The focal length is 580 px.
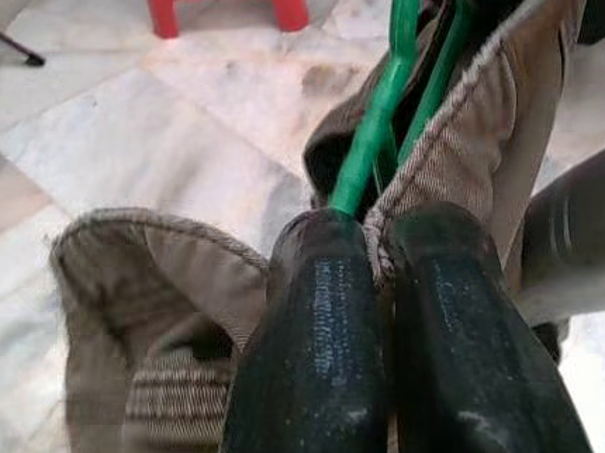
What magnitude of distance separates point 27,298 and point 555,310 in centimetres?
85.3

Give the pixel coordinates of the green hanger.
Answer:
(387, 101)

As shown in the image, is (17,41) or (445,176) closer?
(445,176)

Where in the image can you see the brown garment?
(484, 144)

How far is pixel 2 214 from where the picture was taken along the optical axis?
1.036 meters

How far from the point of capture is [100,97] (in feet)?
3.790

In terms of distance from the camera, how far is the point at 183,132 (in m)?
1.097

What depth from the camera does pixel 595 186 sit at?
0.301 m

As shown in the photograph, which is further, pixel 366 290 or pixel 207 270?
pixel 207 270

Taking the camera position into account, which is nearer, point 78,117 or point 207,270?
point 207,270

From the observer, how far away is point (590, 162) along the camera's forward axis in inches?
12.52

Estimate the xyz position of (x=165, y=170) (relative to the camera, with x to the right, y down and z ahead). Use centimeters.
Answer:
(-25.3, -10.3, 105.8)

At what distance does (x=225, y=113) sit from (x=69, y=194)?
0.326 m

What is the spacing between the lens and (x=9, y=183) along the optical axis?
3.503 feet

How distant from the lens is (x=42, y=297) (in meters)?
0.952

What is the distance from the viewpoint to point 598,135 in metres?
0.991

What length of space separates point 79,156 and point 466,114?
1.087 metres

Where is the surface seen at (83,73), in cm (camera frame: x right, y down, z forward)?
(-45.8, -32.1, 119.1)

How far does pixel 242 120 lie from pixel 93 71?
355mm
